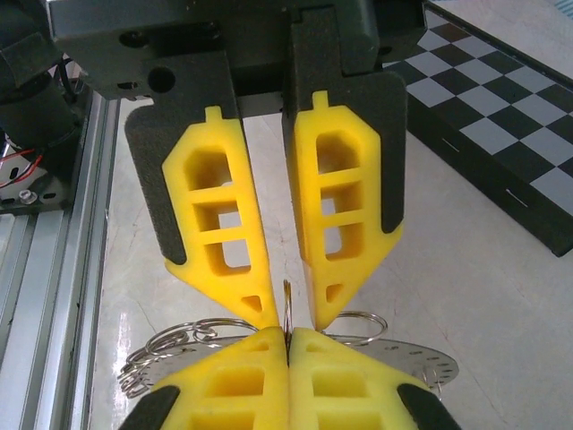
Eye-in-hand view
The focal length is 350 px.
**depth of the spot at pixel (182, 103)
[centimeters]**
8.3 centimeters

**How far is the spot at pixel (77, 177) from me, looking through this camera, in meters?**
0.338 meters

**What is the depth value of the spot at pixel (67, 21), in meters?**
0.075 meters

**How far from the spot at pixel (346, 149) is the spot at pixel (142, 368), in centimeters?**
10.9 centimeters

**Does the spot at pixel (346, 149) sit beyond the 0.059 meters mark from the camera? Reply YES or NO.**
YES

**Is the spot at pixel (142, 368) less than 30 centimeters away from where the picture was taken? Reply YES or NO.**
YES

